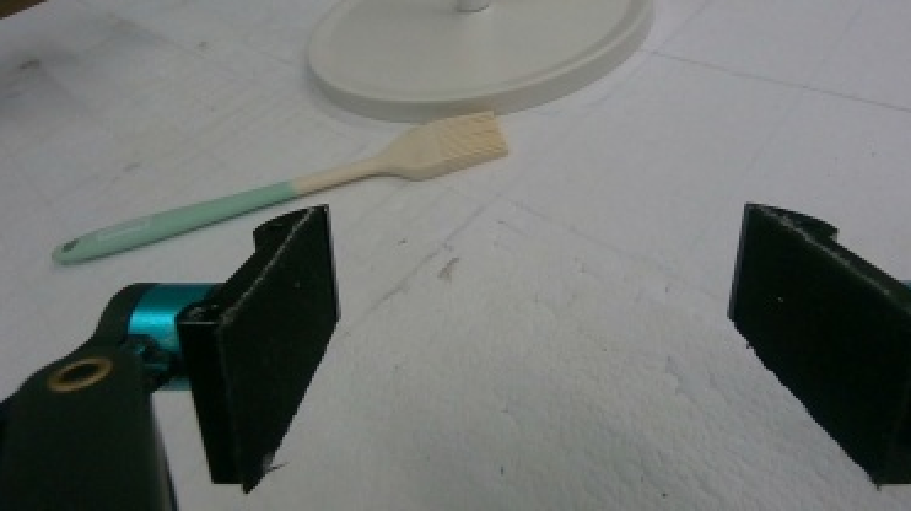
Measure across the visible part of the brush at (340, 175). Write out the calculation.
True size ~ 20.3 cm
Endpoints: (55, 257), (501, 130)
Size in pixels = sqrt((501 - 55)**2 + (257 - 130)**2) = 464 px
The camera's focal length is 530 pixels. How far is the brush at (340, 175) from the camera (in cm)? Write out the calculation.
Distance = focal length * true size / size in pixels = 530 * 20.3 / 464 = 23.2 cm
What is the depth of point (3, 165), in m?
0.306
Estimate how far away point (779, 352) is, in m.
0.088
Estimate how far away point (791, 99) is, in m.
0.228
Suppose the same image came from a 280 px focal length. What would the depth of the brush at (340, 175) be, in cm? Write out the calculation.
Distance = focal length * true size / size in pixels = 280 * 20.3 / 464 = 12.2 cm
